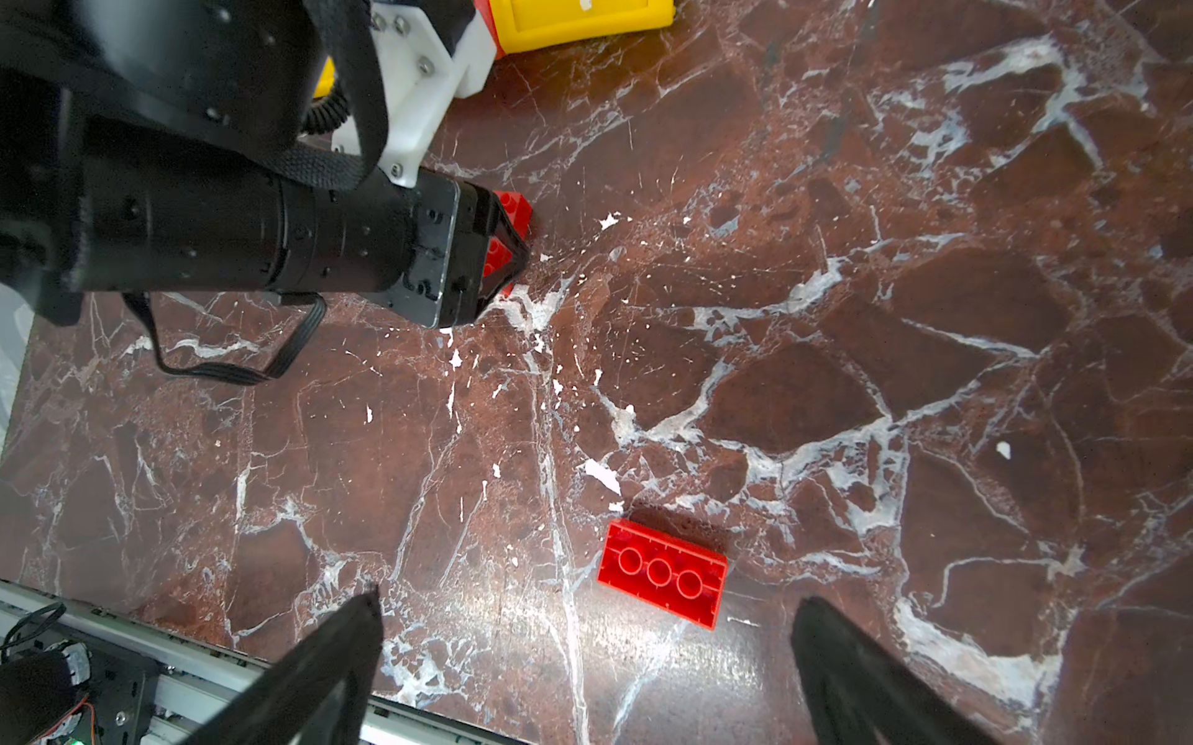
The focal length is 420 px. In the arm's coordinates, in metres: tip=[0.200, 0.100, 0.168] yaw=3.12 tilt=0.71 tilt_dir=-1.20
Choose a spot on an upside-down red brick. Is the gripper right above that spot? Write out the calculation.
Upside-down red brick: pixel (662, 574)
Going straight down, the gripper lands at: (671, 519)
Offset right in the picture ≈ -0.003 m
Offset up in the picture ≈ -0.025 m
Picture right, in the arm's axes = (cos(yaw), sin(yaw)) = (cos(3.12), sin(3.12)) = (-1.000, 0.022)
Picture up, in the arm's axes = (-sin(yaw), cos(yaw)) = (-0.022, -1.000)
Move = offset right · picture right + offset up · picture up = -0.003 · (-1.000, 0.022) + (-0.025) · (-0.022, -1.000) = (0.004, 0.025) m
Target = tip + move = (0.200, 0.100) + (0.004, 0.025) = (0.204, 0.125) m
Distance to move = √(0.004² + 0.025²) = 0.025 m
Lined up (within 0.02 m)? 0.025 ≥ 0.02, so no
